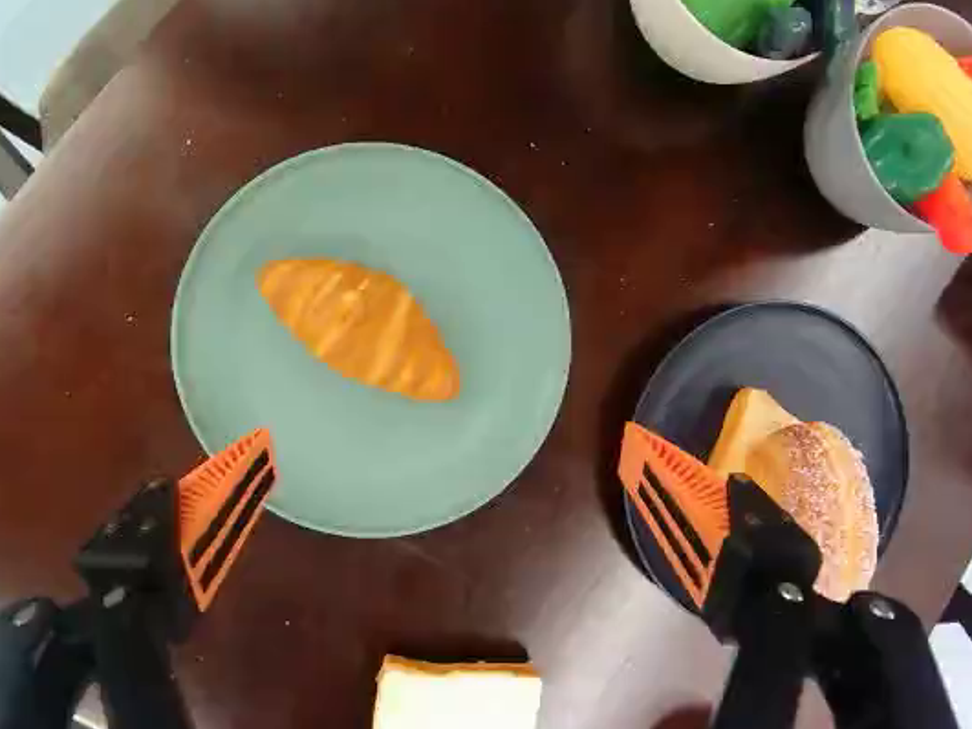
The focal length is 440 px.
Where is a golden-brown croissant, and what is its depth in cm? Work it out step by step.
Position in the image: (361, 330)
Edges: (256, 281), (455, 360)
Size in the image = sqrt((455 - 256)^2 + (360 - 281)^2) = 214 px
Physical size: about 13.3 cm
Depth = focal length * physical size / size in the image = 440 * 13.3 / 214 = 27.3 cm
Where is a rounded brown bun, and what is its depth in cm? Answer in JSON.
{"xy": [826, 499], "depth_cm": 27.2}
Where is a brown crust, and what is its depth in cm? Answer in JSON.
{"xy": [453, 728], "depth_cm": 29.3}
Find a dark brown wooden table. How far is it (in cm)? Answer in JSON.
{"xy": [63, 315], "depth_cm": 27.4}
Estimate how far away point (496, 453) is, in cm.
30.6
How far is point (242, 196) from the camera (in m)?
0.274
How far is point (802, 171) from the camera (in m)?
0.354
